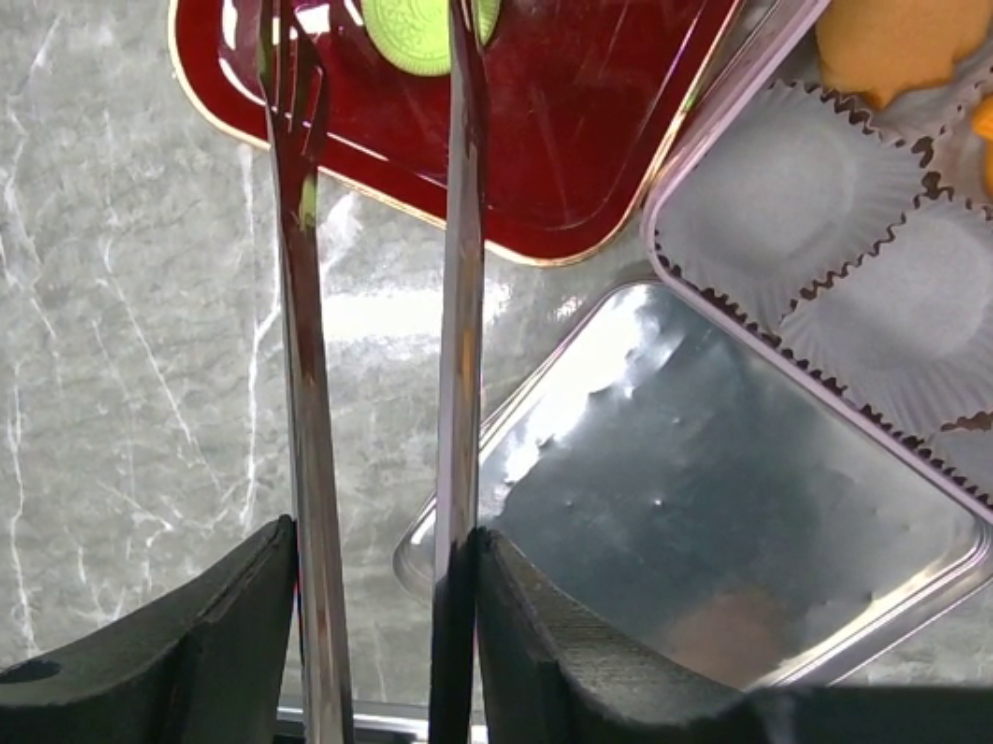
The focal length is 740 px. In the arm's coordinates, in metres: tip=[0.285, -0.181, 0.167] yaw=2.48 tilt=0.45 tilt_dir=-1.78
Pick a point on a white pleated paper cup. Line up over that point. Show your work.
White pleated paper cup: pixel (801, 187)
Going straight down, the gripper lands at: (488, 318)
Offset right in the picture ≈ 0.099 m
Offset up in the picture ≈ 0.054 m
Picture right, in the arm's axes = (cos(yaw), sin(yaw)) = (cos(2.48), sin(2.48)) = (-0.789, 0.614)
Picture up, in the arm's axes = (-sin(yaw), cos(yaw)) = (-0.614, -0.789)
Move = offset right × picture right + offset up × picture up = 0.099 × (-0.789, 0.614) + 0.054 × (-0.614, -0.789) = (-0.111, 0.018) m
Target = tip + move = (0.285, -0.181) + (-0.111, 0.018) = (0.174, -0.163) m
Distance to move = √((-0.111)² + 0.018²) = 0.112 m
Lined up before moving (within 0.02 m)? 0.112 ≥ 0.02, so no
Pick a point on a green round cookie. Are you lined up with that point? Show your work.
Green round cookie: pixel (399, 36)
Going straight down, the gripper lands at: (488, 318)
Offset right in the picture ≈ -0.030 m
Offset up in the picture ≈ 0.096 m
Picture right, in the arm's axes = (cos(yaw), sin(yaw)) = (cos(2.48), sin(2.48)) = (-0.789, 0.614)
Picture up, in the arm's axes = (-sin(yaw), cos(yaw)) = (-0.614, -0.789)
Move = offset right × picture right + offset up × picture up = -0.030 × (-0.789, 0.614) + 0.096 × (-0.614, -0.789) = (-0.035, -0.094) m
Target = tip + move = (0.285, -0.181) + (-0.035, -0.094) = (0.250, -0.275) m
Distance to move = √((-0.035)² + (-0.094)²) = 0.100 m
Lined up (within 0.02 m)? 0.100 ≥ 0.02, so no
